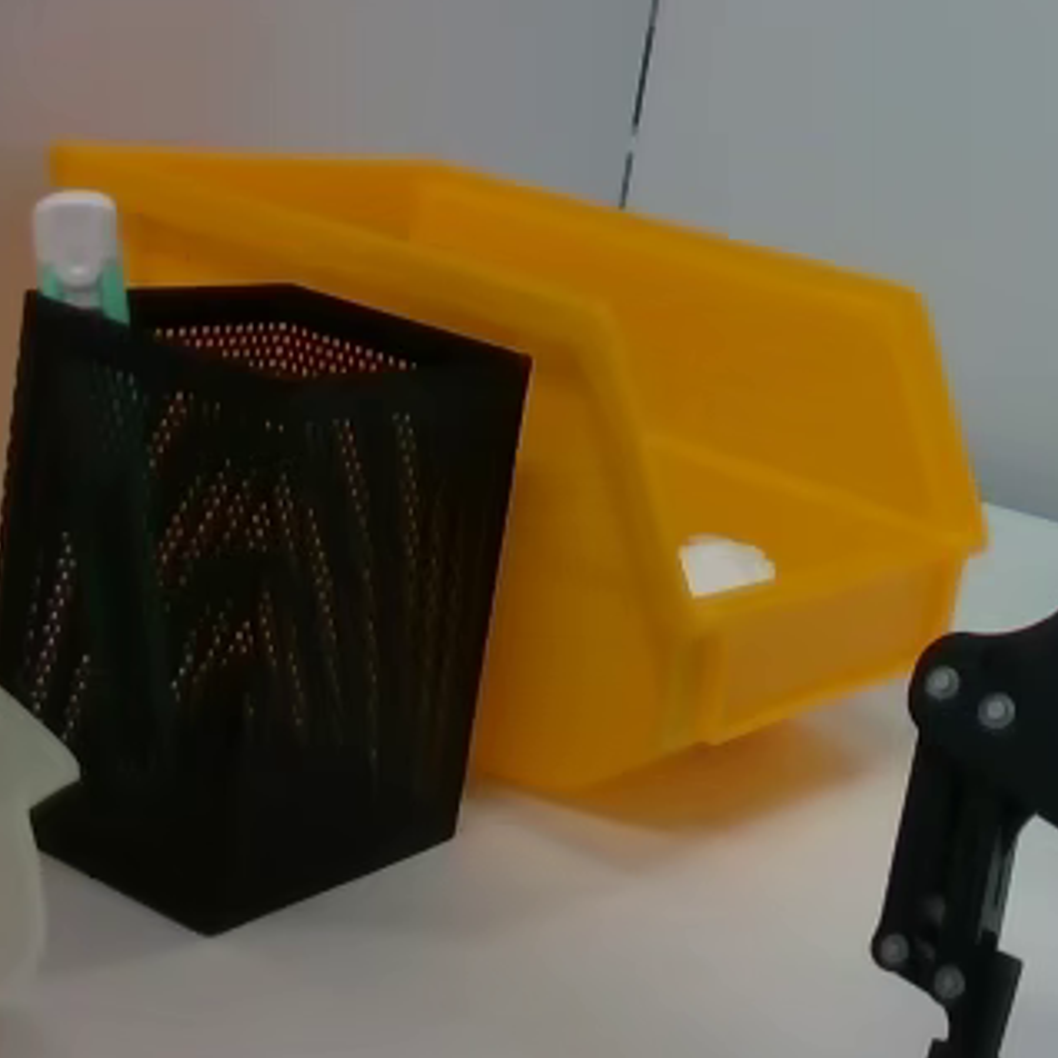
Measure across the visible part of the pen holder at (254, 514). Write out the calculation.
Physical size ≈ 14.2 cm
Edge pixels: (210, 931), (282, 286)
Size in the image = √((282 − 210)² + (931 − 286)²) = 649 px
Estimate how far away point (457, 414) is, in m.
0.40
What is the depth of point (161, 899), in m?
0.39
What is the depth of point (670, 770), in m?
0.50
